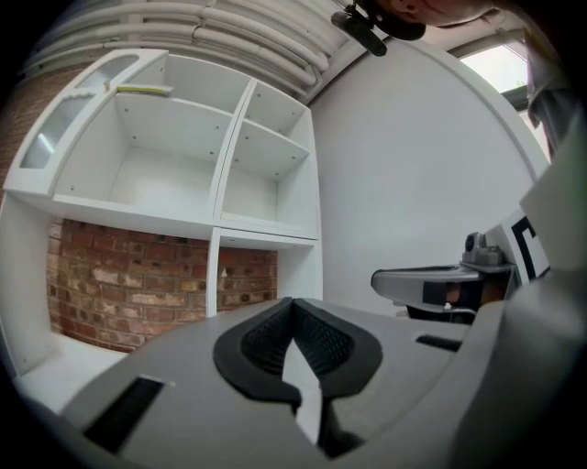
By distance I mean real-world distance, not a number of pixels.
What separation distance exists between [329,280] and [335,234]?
0.22 meters

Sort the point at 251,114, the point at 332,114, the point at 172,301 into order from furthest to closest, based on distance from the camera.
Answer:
the point at 332,114, the point at 251,114, the point at 172,301

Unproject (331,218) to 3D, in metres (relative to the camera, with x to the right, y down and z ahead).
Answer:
(0.186, -0.073, 0.668)

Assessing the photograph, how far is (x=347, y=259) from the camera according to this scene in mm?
577

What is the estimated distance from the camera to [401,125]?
1.267 ft

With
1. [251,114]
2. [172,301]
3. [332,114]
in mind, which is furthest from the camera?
[332,114]

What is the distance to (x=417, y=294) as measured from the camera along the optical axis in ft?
0.27

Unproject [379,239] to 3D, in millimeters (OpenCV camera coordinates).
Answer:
(319, 24, 471)

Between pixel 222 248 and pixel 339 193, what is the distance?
60.6cm

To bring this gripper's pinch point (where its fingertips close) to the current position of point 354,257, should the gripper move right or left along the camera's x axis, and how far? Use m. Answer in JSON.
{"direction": "right", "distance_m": 0.246}

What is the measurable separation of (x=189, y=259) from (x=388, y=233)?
80.6 cm

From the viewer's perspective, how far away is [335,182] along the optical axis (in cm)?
66.3

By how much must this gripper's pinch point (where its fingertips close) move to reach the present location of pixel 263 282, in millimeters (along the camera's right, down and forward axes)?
(-164, 203, 575)

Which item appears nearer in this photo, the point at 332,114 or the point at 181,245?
the point at 181,245

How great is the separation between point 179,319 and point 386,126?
120.9cm

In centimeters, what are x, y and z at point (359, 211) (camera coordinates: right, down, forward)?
(27.5, -9.4, 55.0)

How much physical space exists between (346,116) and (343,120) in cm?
2.6

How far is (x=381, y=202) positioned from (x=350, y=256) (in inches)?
9.95

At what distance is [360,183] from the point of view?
1.795ft

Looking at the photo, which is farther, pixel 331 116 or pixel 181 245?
pixel 331 116

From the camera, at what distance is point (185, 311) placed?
17.95 inches

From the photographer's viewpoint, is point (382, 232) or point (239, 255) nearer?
point (382, 232)

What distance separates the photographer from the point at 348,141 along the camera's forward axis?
1.966 feet

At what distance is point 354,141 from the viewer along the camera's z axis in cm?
57.4

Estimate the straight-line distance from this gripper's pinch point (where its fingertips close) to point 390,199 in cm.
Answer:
51.5

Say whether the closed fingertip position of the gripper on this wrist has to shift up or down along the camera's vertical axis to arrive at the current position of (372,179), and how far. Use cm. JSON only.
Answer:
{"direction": "up", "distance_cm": 27.6}

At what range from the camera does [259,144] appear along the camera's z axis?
1.437 feet
